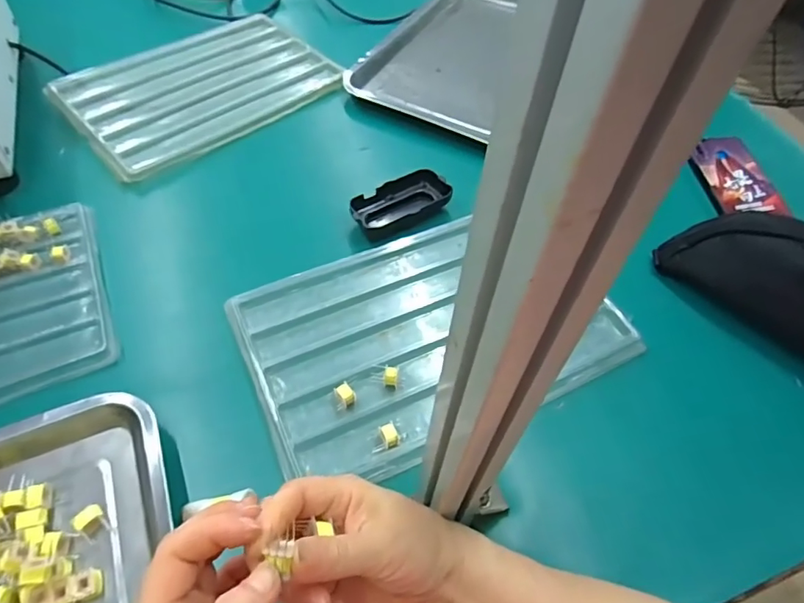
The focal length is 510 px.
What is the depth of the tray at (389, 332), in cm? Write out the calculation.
Opposite edges: (273, 445), (630, 321)
Physical size ≈ 34.4 cm
Size in pixels = √((630 − 273)² + (445 − 321)²) = 378 px
Distance from the camera = focal length × physical size ÷ size in pixels = 510 × 34.4 ÷ 378 = 46.4 cm
